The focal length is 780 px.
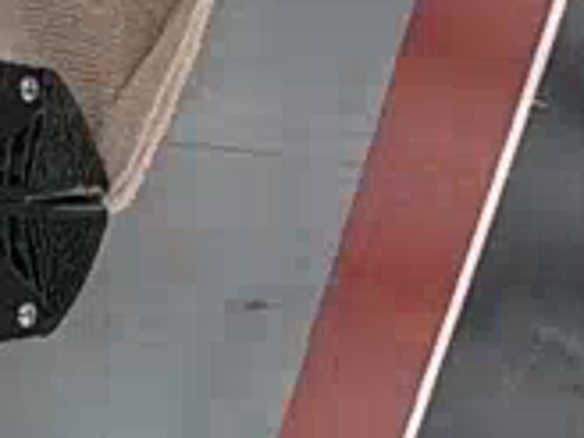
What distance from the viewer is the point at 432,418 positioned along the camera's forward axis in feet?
10.569

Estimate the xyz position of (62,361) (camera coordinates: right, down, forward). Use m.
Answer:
(-0.470, 0.294, 1.661)

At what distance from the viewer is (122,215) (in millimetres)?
1646

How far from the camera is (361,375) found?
2.651 m

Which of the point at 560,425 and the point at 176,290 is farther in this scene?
the point at 560,425

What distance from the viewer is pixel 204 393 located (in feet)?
6.709

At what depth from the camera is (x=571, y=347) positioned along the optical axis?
4.342 m

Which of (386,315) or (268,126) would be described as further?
(386,315)

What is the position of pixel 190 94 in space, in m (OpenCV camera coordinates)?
(-0.209, -0.265, 1.655)

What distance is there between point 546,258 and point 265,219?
80.22 inches

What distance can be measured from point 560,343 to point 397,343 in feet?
5.952

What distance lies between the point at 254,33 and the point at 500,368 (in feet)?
8.014

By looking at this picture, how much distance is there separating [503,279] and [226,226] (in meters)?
1.774

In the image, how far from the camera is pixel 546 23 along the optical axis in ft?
8.932

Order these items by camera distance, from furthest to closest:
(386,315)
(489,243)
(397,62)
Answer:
(489,243) > (386,315) > (397,62)

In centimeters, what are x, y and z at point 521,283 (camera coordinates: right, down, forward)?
(104.9, 29.1, 344.5)

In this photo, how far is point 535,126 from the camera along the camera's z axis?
117.08 inches

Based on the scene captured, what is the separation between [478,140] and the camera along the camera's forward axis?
2.658 metres

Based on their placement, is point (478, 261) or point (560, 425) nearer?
point (478, 261)

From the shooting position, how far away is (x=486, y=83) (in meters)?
2.564

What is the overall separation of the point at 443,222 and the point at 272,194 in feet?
3.036

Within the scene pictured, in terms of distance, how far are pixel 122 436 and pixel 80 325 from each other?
361 millimetres

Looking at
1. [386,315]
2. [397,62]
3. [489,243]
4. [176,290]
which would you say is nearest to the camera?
[176,290]
